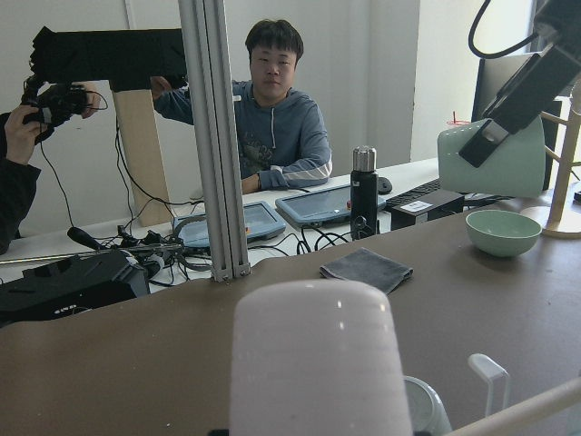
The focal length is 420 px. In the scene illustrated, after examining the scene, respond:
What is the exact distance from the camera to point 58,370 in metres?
0.568

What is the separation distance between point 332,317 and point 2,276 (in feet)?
3.734

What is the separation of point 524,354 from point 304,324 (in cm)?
55.5

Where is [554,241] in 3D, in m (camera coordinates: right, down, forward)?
(0.533, 0.042, 0.853)

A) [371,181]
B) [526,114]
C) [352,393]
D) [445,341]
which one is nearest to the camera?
[352,393]

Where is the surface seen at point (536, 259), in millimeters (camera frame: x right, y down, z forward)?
(459, 72, 786)

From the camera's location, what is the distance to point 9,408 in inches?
20.10

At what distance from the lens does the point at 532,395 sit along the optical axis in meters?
0.494

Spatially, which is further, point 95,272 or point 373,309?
point 95,272

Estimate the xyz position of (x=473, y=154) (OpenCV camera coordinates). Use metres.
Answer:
(0.168, -0.060, 0.388)

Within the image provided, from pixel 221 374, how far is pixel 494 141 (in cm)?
42.1

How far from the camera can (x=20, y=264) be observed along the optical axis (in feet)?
3.439

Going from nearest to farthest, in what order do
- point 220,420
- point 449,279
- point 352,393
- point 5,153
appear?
1. point 352,393
2. point 220,420
3. point 449,279
4. point 5,153

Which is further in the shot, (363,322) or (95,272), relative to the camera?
(95,272)

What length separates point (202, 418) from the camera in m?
0.485

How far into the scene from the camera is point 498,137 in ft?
1.215

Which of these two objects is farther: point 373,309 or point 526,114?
point 526,114

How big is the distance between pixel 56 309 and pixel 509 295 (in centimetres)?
74.9

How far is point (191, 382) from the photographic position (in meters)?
0.539

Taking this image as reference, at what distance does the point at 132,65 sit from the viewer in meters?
1.128

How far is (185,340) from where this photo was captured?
0.617 m

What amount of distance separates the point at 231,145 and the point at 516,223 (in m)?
0.586

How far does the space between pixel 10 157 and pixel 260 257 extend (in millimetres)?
781
